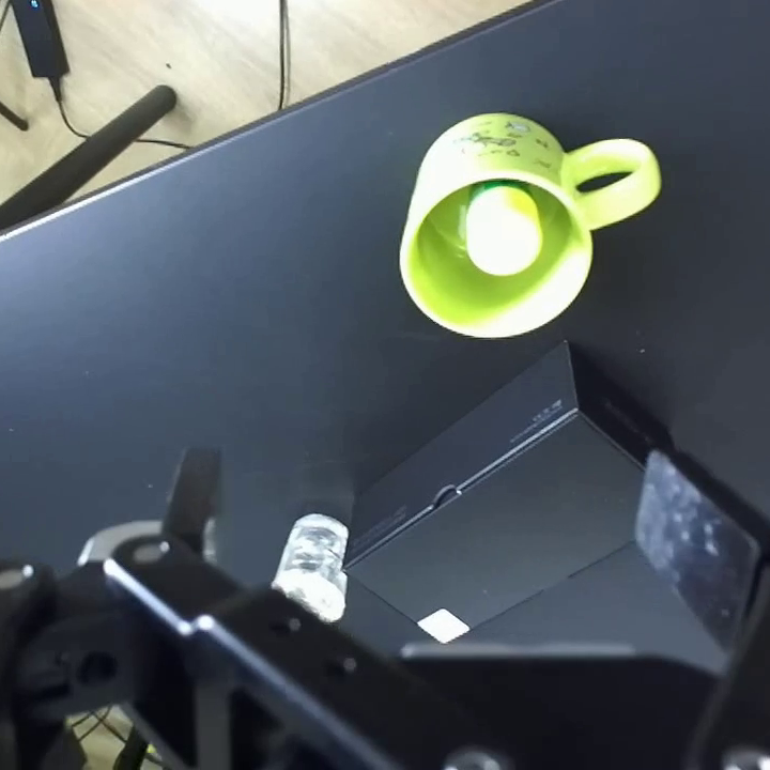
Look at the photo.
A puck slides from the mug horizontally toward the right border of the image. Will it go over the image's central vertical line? no
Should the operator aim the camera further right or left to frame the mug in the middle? right
